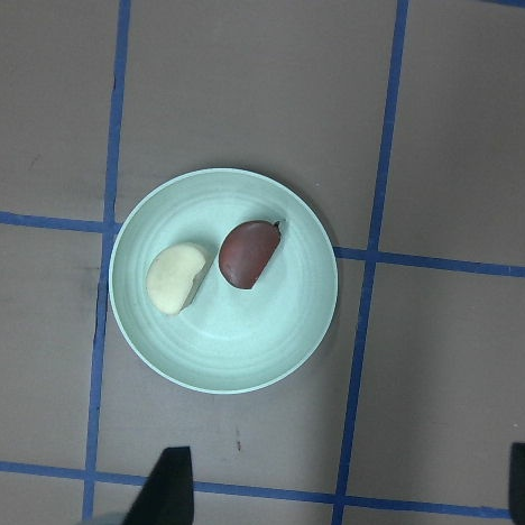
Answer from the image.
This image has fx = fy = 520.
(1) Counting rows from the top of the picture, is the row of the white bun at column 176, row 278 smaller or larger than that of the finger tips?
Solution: Smaller
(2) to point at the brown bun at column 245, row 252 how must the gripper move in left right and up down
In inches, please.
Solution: Left by 2.5 inches, then up by 1.7 inches
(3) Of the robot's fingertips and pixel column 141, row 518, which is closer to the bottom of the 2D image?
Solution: Pixel column 141, row 518
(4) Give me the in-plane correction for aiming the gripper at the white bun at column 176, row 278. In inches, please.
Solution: Left by 4.8 inches, then up by 0.8 inches
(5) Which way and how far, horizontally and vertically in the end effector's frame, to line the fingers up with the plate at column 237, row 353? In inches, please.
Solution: Left by 3.1 inches, then down by 2.1 inches
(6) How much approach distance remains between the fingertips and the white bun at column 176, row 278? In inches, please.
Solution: 11.0 inches
